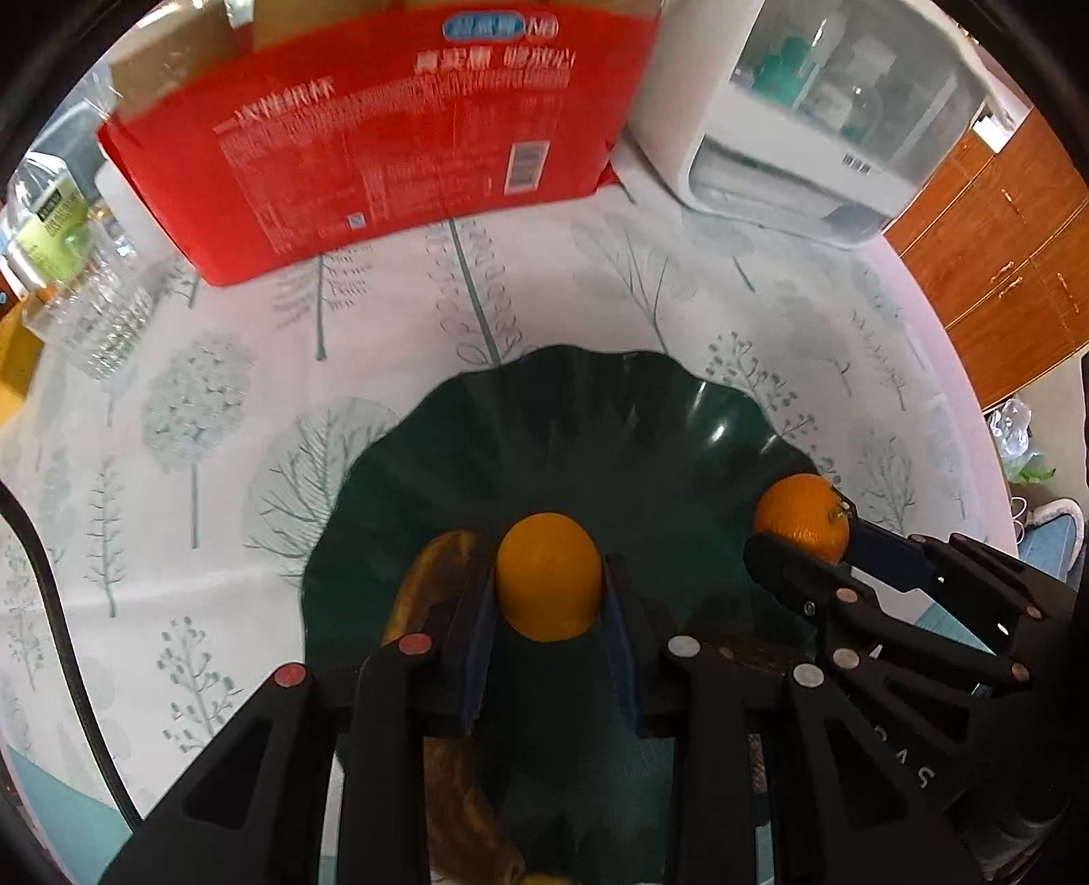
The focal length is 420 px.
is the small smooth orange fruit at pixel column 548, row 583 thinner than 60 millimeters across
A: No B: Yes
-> B
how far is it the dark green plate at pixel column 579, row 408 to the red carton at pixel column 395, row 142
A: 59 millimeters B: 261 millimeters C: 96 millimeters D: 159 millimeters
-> D
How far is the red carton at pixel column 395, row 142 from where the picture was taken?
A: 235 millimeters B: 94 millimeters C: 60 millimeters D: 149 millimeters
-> D
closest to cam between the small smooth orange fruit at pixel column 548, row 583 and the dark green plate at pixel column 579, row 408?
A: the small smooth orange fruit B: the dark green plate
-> A
